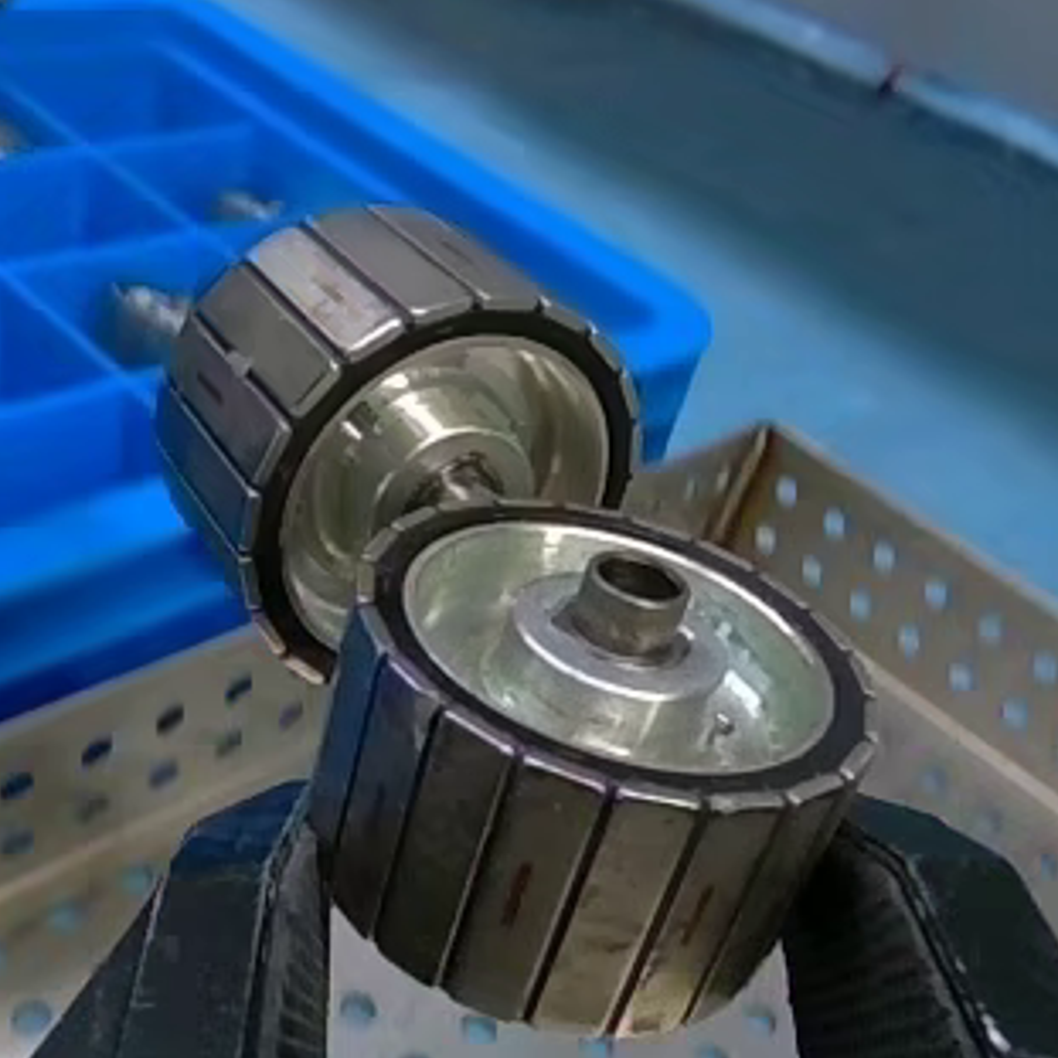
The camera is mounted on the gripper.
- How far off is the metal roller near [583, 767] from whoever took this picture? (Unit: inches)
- approximately 3.0 inches
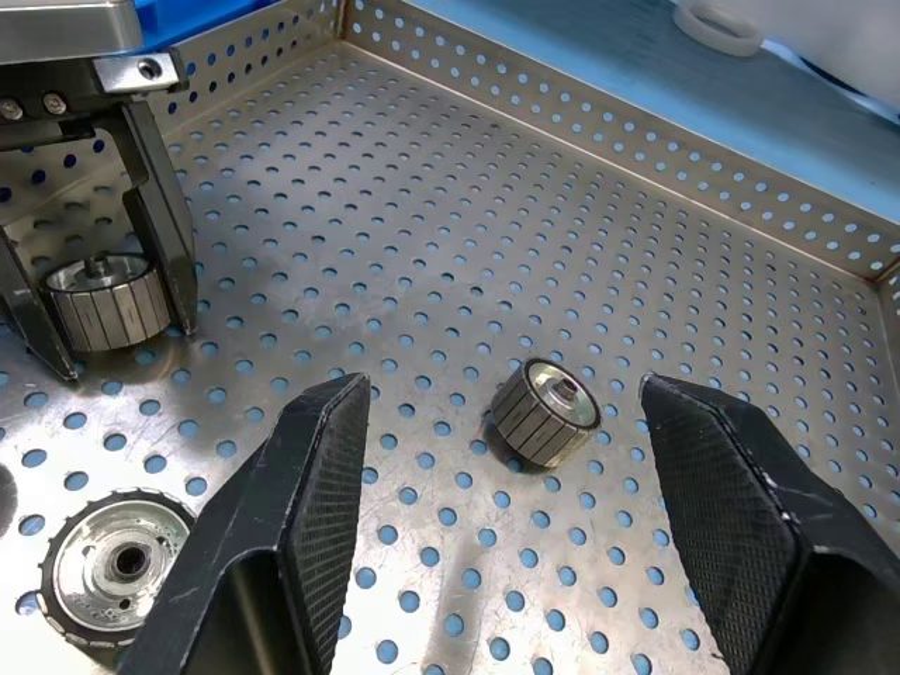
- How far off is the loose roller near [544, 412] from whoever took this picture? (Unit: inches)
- approximately 7.4 inches
